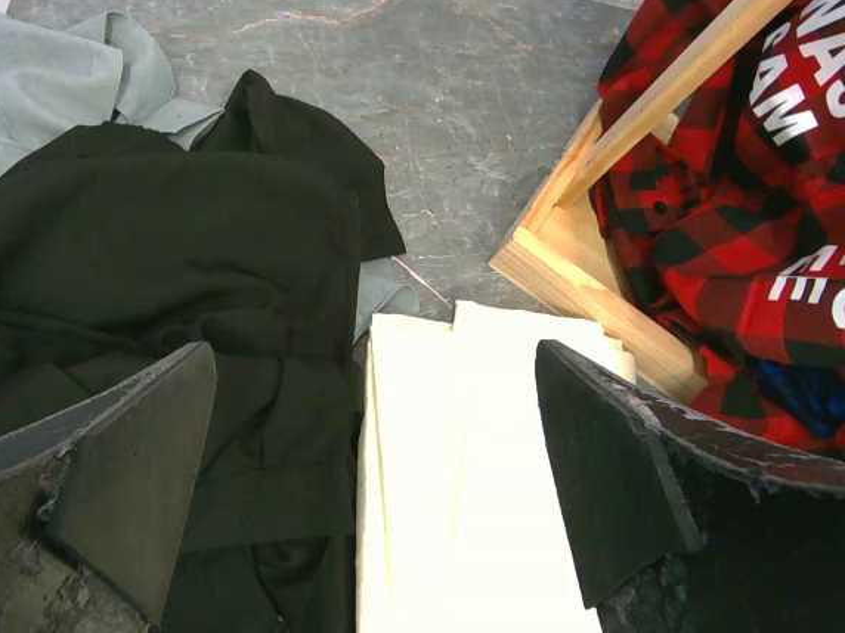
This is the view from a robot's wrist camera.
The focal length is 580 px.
Of the shirt @ column 721, row 219 and the wooden rack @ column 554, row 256, which do my fingertips lie closer to?
(A) the shirt
(B) the wooden rack

(B)

How far should I advance the hand so its fingertips are level with the black fabric @ column 121, row 248?
(A) 0.047 m
(B) 0.163 m
(C) 0.087 m
(D) 0.303 m

(B)

Where's the black fabric @ column 121, row 248 relative to the claw, left or right?
(A) left
(B) right

(A)

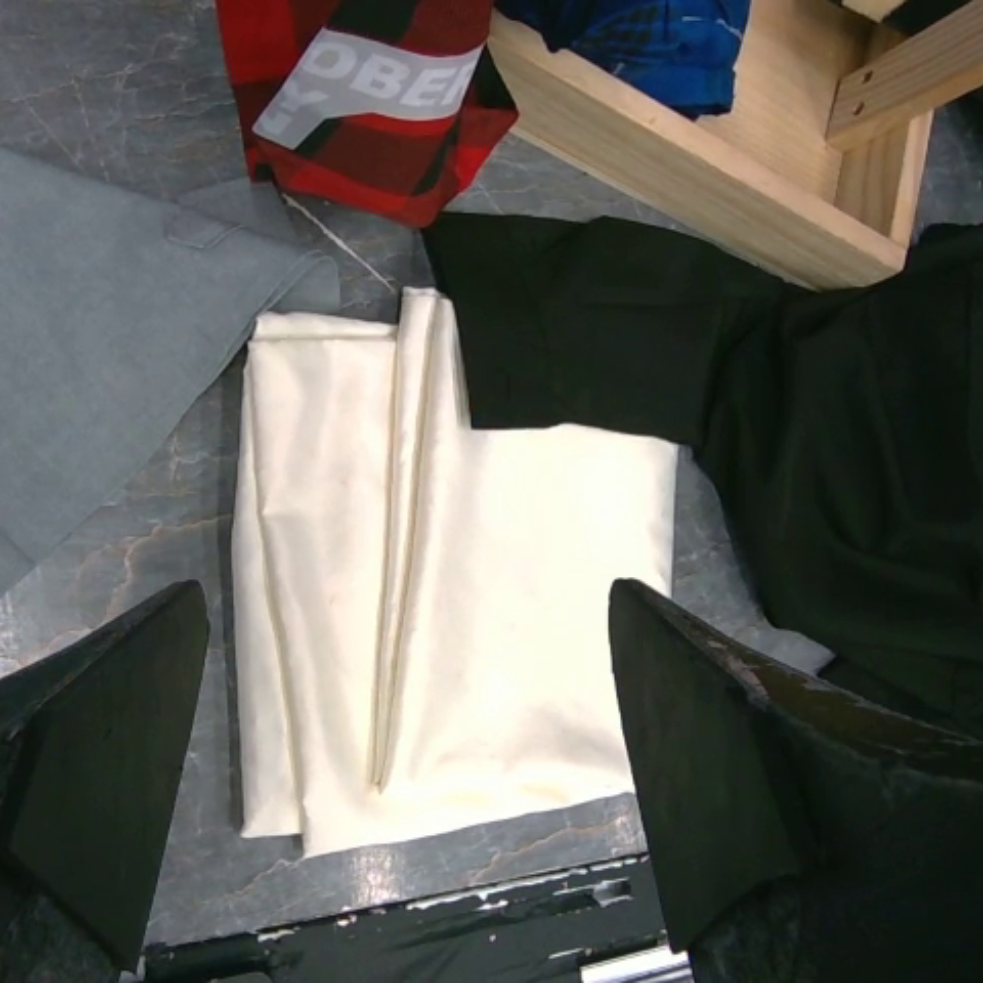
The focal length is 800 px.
Of the black fabric @ column 869, row 429 and the cream cloth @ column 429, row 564, which do my fingertips lie closer to?
(A) the cream cloth
(B) the black fabric

(A)

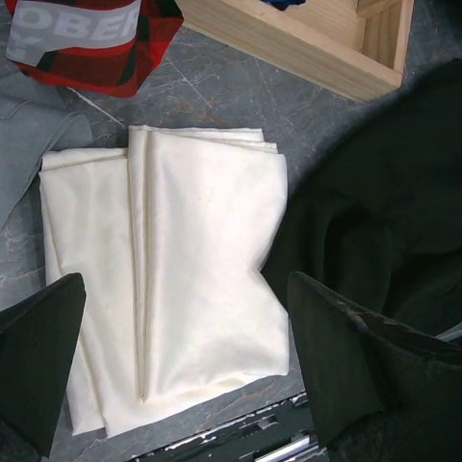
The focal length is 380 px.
Of the black fabric @ column 388, row 225 and the cream cloth @ column 166, row 226, which do my fingertips lie closer to?
(A) the black fabric
(B) the cream cloth

(B)

